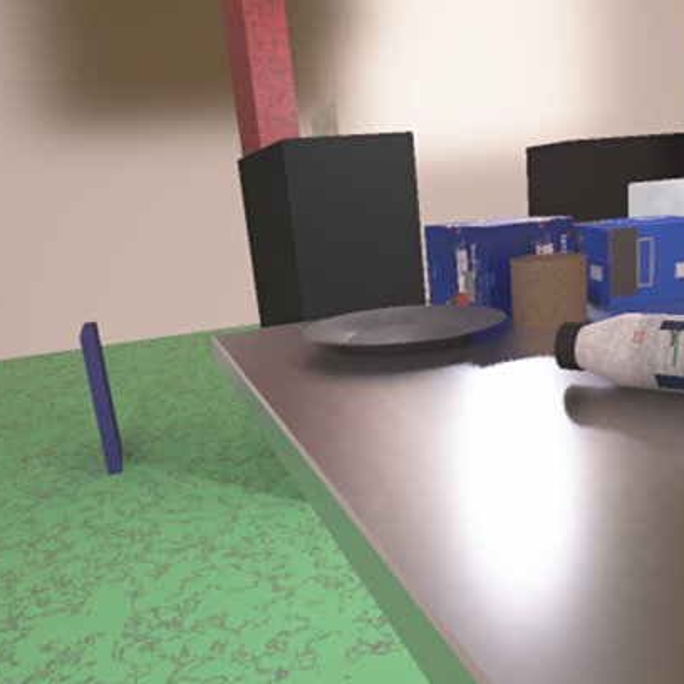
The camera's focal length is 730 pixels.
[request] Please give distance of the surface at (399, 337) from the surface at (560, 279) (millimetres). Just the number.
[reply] 146
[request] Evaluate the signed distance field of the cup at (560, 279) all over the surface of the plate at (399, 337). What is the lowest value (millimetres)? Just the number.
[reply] 18
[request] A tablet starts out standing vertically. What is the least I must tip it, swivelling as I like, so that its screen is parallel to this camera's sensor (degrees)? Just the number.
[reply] 11
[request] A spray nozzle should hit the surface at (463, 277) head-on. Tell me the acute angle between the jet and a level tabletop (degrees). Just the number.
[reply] 0
